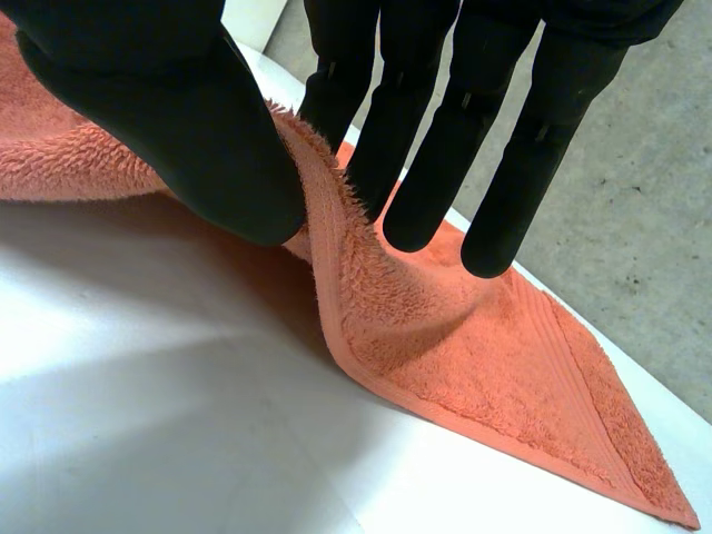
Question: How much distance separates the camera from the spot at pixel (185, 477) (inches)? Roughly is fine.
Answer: 5 in.

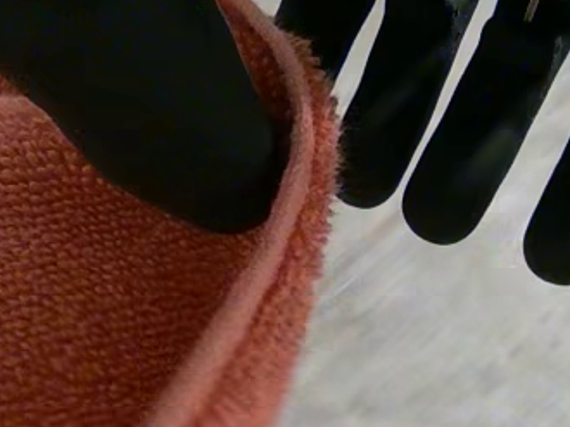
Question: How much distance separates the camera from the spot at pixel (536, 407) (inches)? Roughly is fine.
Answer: 23 in.

